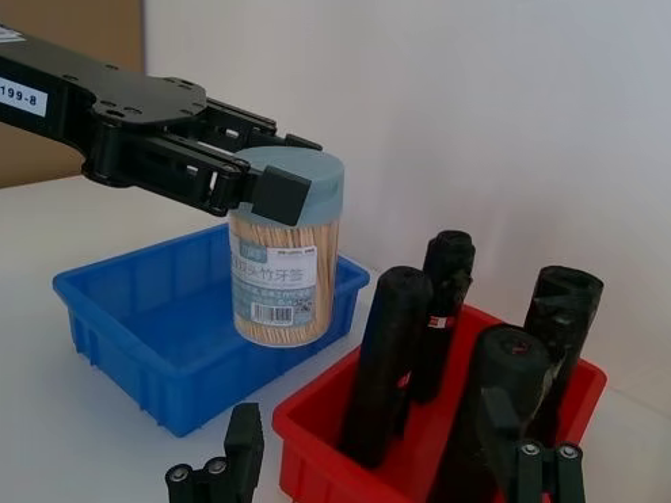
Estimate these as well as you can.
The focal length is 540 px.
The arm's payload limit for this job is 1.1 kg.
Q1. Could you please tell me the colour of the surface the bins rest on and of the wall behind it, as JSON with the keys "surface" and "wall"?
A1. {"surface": "white", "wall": "white"}

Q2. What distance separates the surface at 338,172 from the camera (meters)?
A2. Its depth is about 0.224 meters.

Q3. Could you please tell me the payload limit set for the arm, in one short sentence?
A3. The arm's payload limit is 1.1 kg.

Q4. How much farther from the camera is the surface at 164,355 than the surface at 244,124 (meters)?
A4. Approximately 0.243 meters.

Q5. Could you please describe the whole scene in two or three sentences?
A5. A black robotic gripper holds a clear container of toothpicks with a grey-blue lid in front of a blue plastic bin. Beside it, a red bin holds several upright black cylindrical objects. Parts of another black gripper are visible along the bottom edge, and there is a plain pale wall behind.

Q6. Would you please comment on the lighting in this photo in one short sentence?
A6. The lighting is soft and rather dim, but the main objects are still easy to see.

